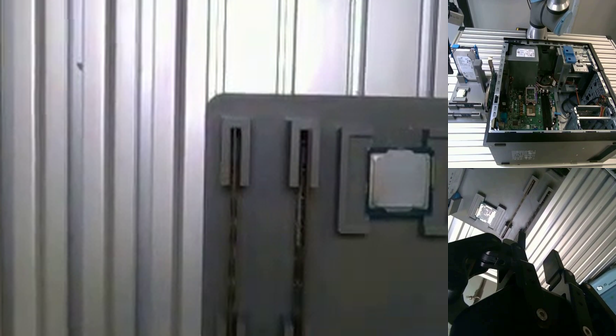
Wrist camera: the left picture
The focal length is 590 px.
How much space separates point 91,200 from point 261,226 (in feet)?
0.322

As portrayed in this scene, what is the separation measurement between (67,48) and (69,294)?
0.142m

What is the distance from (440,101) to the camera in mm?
322

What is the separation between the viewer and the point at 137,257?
13.28 inches

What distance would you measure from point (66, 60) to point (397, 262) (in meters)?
0.218

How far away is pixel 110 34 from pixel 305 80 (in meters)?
0.112

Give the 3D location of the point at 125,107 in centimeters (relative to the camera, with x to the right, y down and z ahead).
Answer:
(-5.5, -3.4, 33.4)

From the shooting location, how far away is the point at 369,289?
327 mm

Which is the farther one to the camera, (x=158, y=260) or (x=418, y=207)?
(x=158, y=260)

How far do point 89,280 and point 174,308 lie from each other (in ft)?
0.170

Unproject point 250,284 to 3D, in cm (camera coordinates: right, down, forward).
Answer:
(1.5, 6.6, 32.8)

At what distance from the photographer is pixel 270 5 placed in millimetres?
330

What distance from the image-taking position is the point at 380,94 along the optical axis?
32.9 centimetres

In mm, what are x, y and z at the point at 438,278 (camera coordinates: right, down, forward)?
(120, 62, 327)

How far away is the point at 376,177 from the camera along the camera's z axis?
31.4cm

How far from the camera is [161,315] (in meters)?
0.339

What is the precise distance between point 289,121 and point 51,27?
0.470ft

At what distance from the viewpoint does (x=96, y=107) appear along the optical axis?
334 millimetres

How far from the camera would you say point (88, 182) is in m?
0.336

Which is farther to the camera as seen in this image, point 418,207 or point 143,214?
point 143,214
